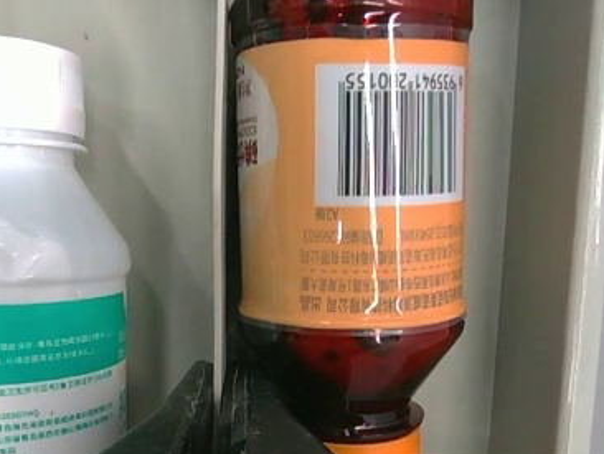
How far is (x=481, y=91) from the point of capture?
0.517 feet

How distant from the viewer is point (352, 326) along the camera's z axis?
0.112m

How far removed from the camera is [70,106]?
0.396 ft

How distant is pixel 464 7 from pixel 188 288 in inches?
3.35

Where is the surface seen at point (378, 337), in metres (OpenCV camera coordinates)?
(0.013, 0.019, 0.112)

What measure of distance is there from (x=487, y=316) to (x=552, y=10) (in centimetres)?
6.9

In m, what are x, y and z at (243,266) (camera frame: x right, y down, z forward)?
(-0.011, 0.008, 0.124)

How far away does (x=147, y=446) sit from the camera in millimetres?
86

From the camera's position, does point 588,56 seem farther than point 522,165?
No

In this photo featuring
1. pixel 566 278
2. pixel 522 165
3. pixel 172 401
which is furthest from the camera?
pixel 522 165

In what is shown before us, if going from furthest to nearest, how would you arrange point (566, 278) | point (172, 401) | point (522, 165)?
1. point (522, 165)
2. point (566, 278)
3. point (172, 401)

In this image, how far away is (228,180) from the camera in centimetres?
13.6

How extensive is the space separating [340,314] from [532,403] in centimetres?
5.8

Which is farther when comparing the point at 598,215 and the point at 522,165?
the point at 522,165

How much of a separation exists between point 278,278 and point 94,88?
0.069 metres

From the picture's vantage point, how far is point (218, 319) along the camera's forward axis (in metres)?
0.123

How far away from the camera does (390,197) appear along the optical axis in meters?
0.111

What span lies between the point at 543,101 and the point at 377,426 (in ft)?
0.250

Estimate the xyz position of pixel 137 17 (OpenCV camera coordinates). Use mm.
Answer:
(-37, -47, 150)

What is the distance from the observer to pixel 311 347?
4.48 inches

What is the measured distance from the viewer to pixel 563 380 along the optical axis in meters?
0.129

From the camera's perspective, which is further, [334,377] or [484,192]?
[484,192]

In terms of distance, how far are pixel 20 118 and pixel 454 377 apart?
11.6 cm
